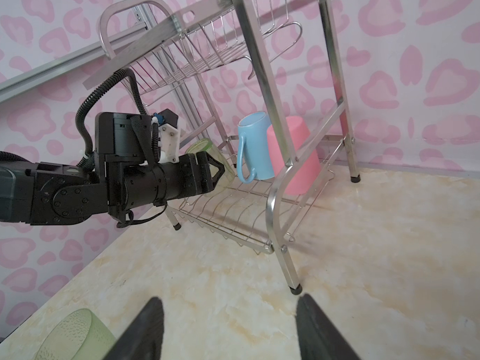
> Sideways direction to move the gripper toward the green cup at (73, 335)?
left
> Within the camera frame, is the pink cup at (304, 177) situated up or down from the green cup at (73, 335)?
up
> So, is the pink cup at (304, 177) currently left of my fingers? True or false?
False.
